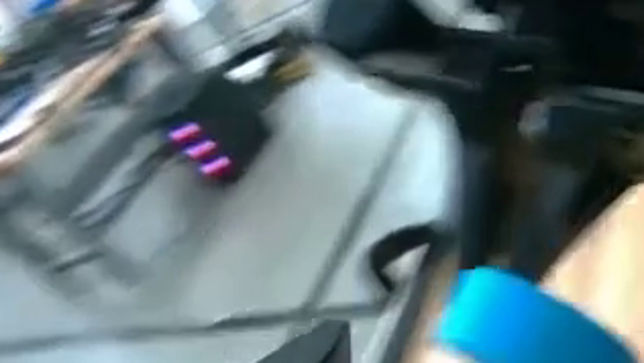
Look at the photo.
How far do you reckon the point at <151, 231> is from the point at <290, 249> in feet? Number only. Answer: 4.3
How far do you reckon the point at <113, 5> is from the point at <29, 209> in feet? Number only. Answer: 4.1
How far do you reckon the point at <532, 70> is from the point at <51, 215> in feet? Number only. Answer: 11.4
